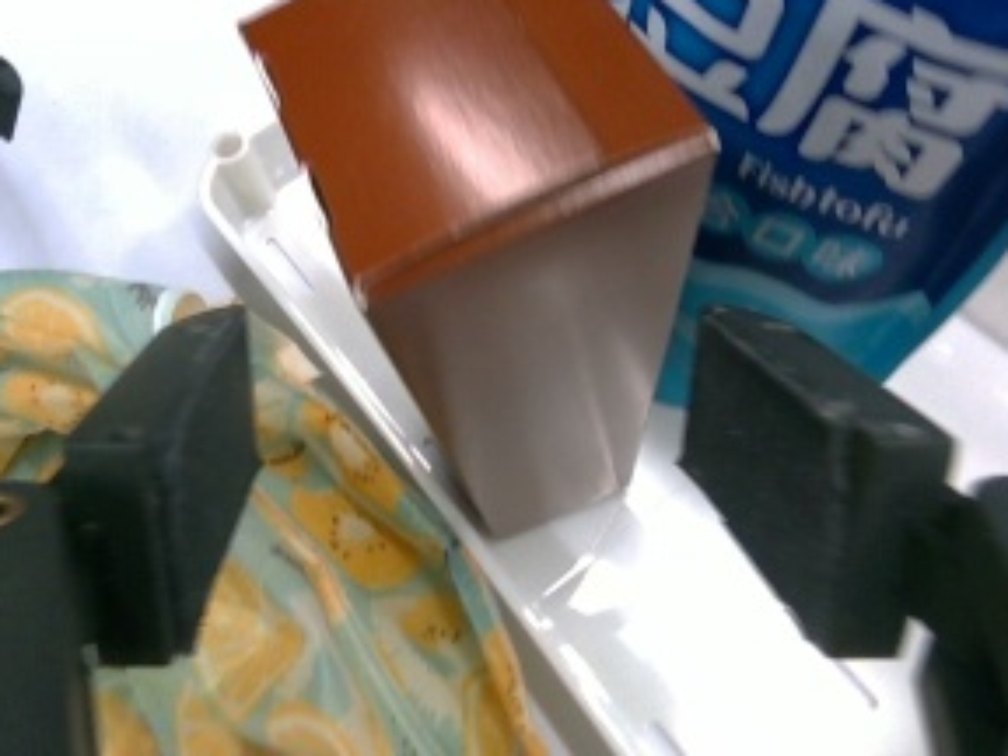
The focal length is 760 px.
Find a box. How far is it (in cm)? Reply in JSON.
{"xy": [512, 285], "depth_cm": 10.9}
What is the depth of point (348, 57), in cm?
11.1
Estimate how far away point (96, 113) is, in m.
0.382
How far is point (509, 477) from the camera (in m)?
0.195
